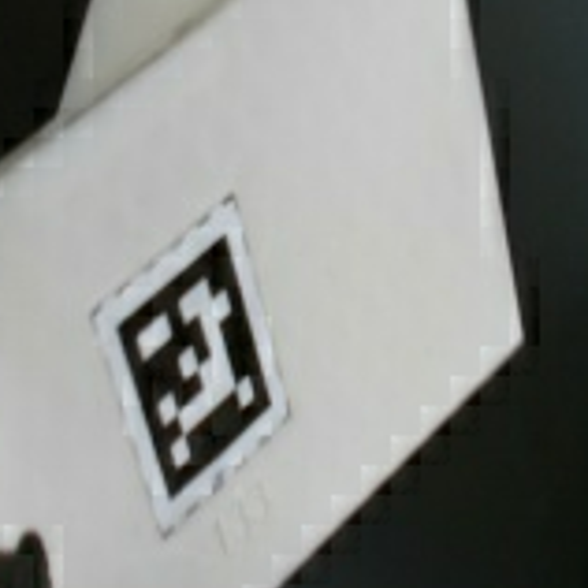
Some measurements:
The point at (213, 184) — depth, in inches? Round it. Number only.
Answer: 4
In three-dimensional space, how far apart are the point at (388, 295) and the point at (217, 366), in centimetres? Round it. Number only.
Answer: 3
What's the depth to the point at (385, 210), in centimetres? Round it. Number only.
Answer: 11
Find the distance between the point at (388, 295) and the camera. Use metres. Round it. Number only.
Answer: 0.11
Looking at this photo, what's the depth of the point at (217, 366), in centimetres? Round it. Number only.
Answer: 10
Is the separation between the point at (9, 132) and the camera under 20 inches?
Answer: yes
